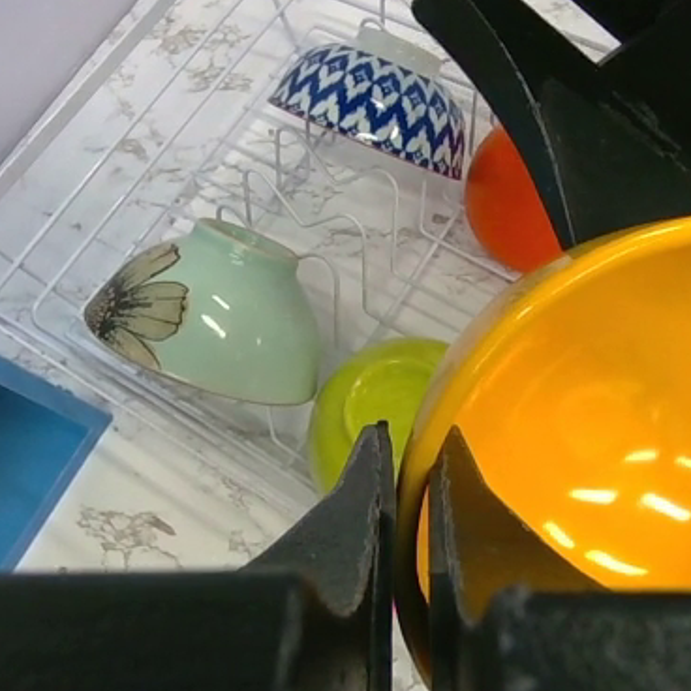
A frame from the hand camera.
(1) If the photo were rotated a quarter turn counterclockwise, would the orange bowl at column 684, row 402 end up nearer the bottom or top?
A: bottom B: top
Solution: B: top
(2) If this photo were rotated 90 degrees counterclockwise, would the orange bowl at column 684, row 402 end up nearer the top or bottom?
A: top B: bottom
Solution: A: top
